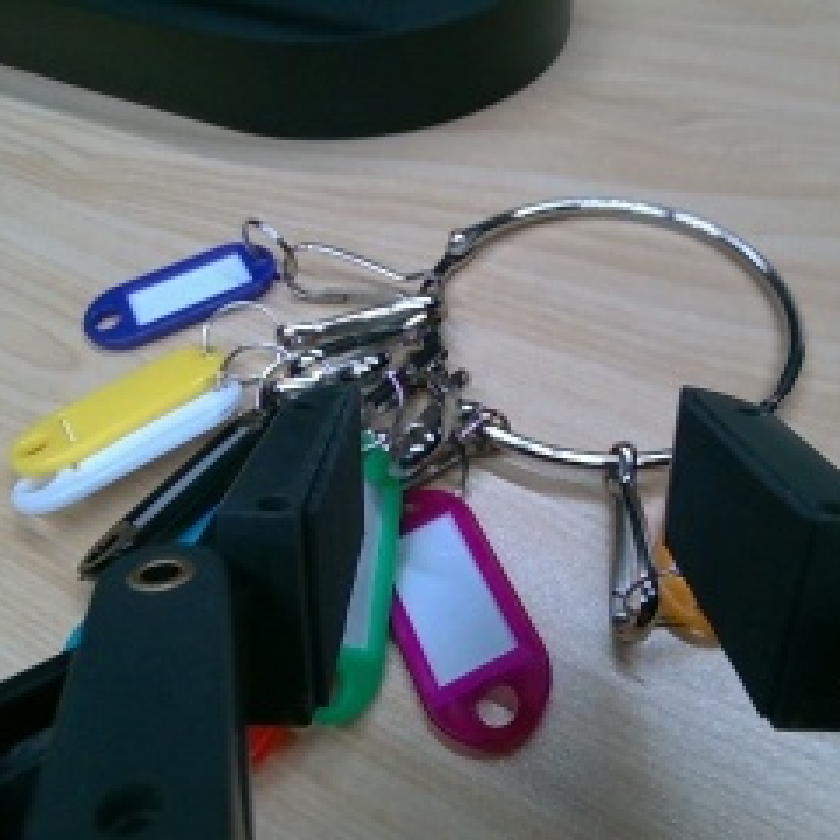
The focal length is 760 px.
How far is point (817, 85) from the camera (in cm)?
23.7
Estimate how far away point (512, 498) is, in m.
0.148
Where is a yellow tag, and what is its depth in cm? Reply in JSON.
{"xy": [138, 397], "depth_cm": 15.8}
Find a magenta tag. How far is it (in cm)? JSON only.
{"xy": [467, 638], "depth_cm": 12.7}
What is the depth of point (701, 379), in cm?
16.5
